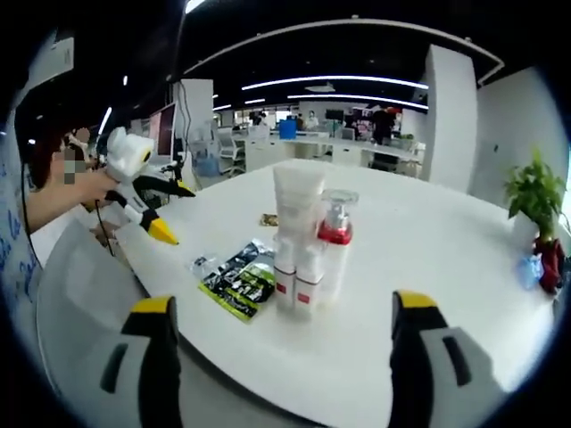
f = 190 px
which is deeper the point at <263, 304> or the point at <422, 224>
The point at <422, 224>
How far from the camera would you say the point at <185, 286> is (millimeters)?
268 mm
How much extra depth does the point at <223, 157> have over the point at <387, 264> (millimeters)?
3191 mm
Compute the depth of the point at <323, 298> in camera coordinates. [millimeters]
225 mm
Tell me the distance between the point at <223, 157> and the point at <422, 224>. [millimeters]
3646 mm
